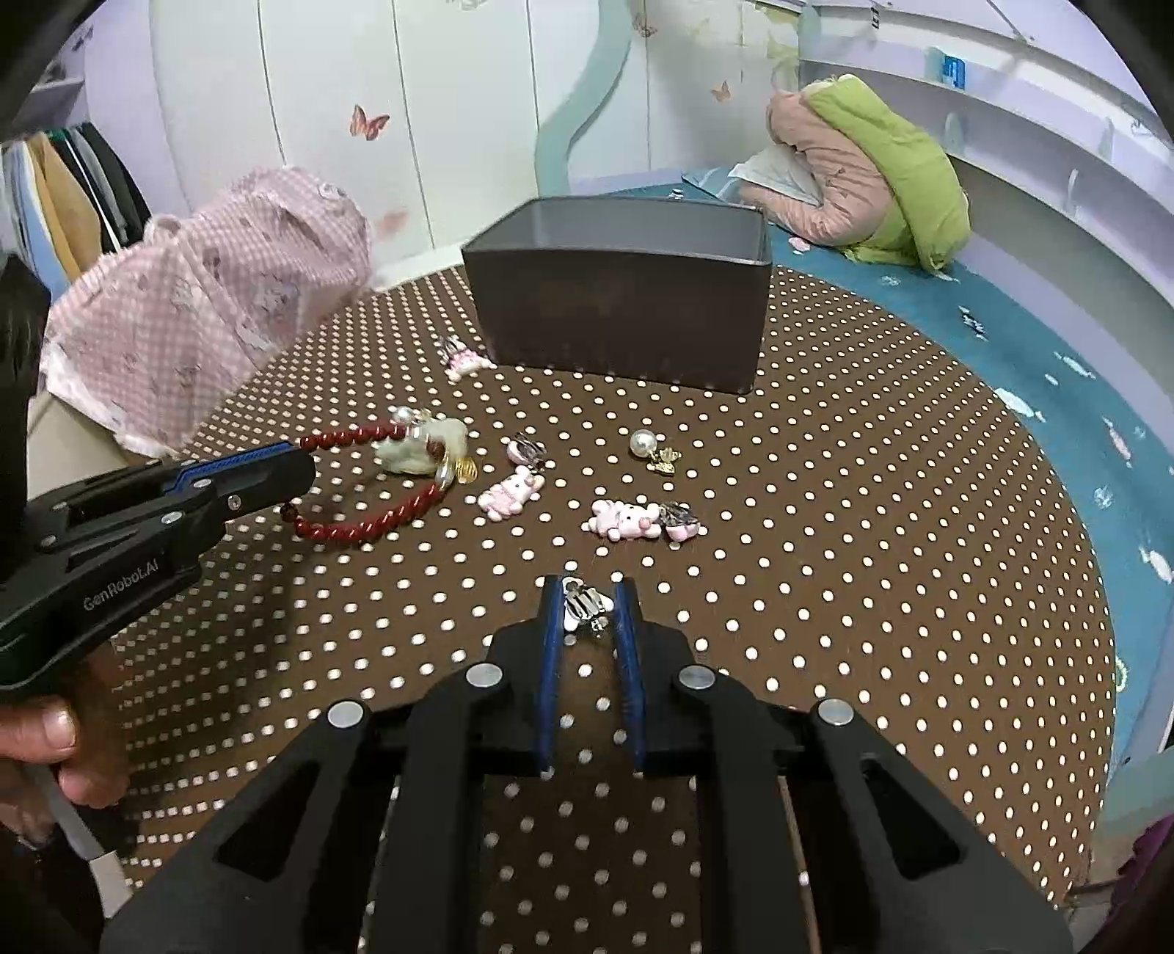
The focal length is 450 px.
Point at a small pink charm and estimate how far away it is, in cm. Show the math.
Location: (503, 501)
Edges: (486, 513), (539, 474)
Span in the image = √((539 − 486)² + (513 − 474)²) = 66 px
Physical span ≈ 2.6 cm
Depth = focal length × physical span / span in the image = 450 × 2.6 / 66 = 17.7 cm
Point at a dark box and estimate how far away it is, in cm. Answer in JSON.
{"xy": [654, 289], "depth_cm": 18.1}
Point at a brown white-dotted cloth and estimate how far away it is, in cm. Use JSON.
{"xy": [894, 555], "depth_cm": 14.3}
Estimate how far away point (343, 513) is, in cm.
18.1
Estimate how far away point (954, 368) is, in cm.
21.5
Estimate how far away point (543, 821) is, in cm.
10.0
